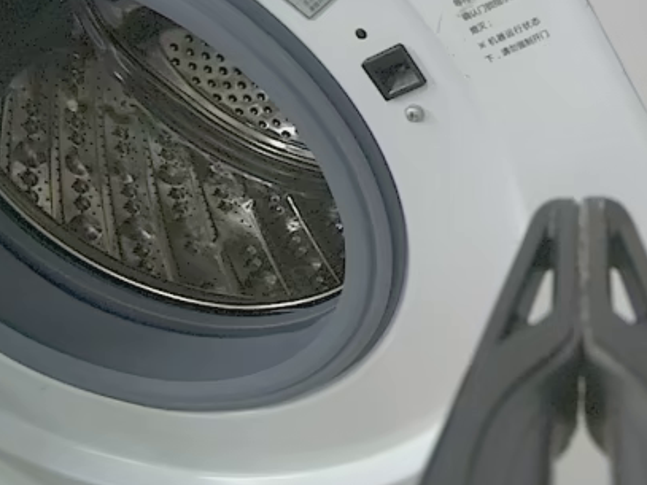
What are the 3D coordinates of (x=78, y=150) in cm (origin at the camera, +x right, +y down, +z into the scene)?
(-22.2, -9.1, 83.5)

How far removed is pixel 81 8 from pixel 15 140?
0.164 metres

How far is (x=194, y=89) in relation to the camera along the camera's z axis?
922 mm

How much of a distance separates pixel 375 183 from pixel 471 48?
106 millimetres

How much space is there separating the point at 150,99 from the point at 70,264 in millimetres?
308

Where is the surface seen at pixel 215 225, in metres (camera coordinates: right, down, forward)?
(-0.105, -0.021, 0.873)

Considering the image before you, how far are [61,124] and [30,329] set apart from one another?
0.296 meters

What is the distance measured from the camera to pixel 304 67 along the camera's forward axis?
14.83 inches

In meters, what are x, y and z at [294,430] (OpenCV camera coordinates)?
(-0.017, 0.124, 0.569)

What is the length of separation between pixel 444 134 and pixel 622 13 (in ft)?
0.330

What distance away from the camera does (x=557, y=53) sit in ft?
0.999

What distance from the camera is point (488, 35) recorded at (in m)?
0.310

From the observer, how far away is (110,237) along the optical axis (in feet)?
2.670

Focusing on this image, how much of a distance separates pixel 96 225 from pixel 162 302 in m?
0.192

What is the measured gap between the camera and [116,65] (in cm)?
89.7

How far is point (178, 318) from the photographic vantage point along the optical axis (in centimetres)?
63.9

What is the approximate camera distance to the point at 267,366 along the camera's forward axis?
53.8 centimetres

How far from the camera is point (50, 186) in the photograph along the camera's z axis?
0.795 metres
